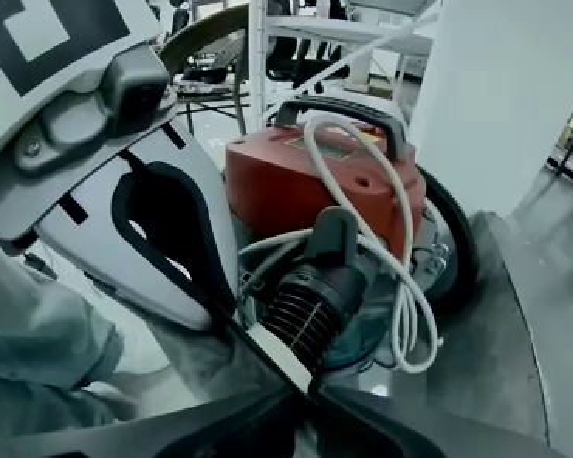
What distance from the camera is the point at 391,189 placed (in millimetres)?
177

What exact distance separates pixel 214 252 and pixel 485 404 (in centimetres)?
42.3

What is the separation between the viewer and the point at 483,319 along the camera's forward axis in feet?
0.998

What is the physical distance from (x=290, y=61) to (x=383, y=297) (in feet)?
5.711

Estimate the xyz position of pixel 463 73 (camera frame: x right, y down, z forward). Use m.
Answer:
(0.278, -0.271, 0.296)

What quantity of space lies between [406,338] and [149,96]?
0.259m

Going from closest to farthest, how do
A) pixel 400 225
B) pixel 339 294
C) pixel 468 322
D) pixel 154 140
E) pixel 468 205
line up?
pixel 154 140 < pixel 339 294 < pixel 400 225 < pixel 468 322 < pixel 468 205

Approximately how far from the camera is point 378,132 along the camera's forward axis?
31.0 centimetres

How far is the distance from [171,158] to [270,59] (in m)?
1.780

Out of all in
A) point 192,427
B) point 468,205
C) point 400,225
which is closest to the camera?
point 192,427

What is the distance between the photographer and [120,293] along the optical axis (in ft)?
0.329

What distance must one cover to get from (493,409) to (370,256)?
32.1cm

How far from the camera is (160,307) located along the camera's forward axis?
110 mm

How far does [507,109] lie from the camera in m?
0.291

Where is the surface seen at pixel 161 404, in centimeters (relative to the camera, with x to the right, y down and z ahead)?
(-29.4, 37.8, 40.7)

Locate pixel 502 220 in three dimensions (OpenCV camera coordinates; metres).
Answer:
(0.465, -0.038, 0.392)

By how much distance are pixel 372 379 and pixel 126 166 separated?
1.828 ft

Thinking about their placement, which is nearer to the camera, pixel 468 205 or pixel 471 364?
pixel 471 364

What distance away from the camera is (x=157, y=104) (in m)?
0.114

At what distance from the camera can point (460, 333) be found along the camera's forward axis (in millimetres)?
358

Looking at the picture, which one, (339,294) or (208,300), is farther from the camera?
(339,294)

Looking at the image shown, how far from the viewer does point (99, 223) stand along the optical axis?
0.095 meters

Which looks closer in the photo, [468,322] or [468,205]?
[468,322]
